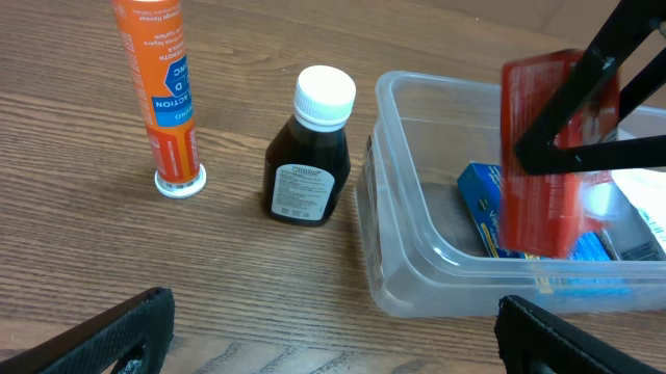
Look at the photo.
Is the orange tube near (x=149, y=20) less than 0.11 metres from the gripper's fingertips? nope
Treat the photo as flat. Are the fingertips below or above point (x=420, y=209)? below
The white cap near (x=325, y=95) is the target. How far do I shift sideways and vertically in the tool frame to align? 0.3 centimetres to the left, 4.1 centimetres up
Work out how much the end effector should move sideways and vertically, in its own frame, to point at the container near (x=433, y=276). 4.3 centimetres to the right, 2.6 centimetres down
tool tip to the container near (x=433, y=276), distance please 6.6 centimetres
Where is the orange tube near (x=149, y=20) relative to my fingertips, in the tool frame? 7.6 centimetres to the left, 7.4 centimetres up, 8.5 centimetres forward
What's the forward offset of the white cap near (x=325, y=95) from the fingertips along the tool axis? 9.2 centimetres
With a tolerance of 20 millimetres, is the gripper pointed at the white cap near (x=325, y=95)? nope
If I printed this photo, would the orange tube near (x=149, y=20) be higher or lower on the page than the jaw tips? higher
